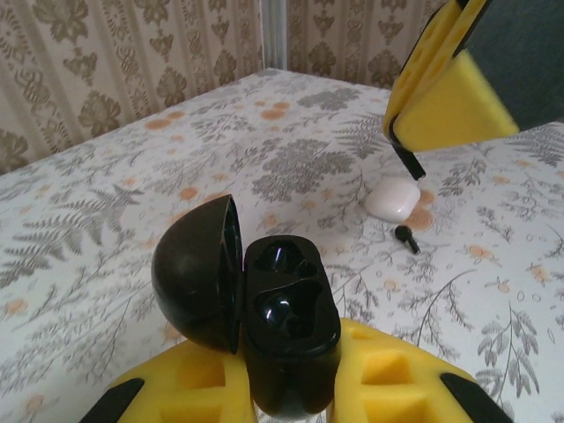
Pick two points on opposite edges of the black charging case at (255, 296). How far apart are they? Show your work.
Actual size ≈ 4.7 cm
Edge pixels: (177, 221), (335, 372)
Size in the image = sqrt((335 - 177)^2 + (372 - 221)^2) = 219 px
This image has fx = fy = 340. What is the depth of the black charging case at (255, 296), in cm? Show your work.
Distance = focal length * actual size / size in the image = 340 * 4.7 / 219 = 7.3 cm
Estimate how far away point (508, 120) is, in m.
0.116
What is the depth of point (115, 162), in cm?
44.5
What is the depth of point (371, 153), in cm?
44.8
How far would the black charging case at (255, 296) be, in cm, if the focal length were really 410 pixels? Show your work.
Distance = focal length * actual size / size in the image = 410 * 4.7 / 219 = 8.8 cm
